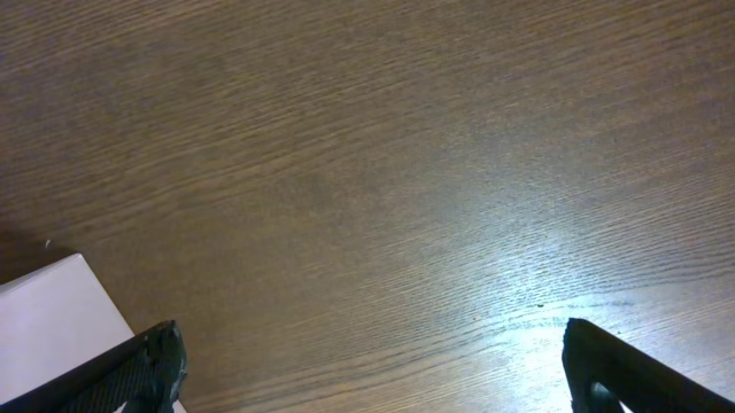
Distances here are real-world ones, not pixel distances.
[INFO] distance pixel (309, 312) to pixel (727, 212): 12 inches.
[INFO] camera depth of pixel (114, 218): 9 inches.
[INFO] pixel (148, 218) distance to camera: 9 inches.
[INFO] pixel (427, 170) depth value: 9 inches.
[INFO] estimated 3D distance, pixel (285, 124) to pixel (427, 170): 4 inches.
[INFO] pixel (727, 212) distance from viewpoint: 10 inches.
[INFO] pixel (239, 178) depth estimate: 9 inches.
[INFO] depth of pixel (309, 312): 10 inches.
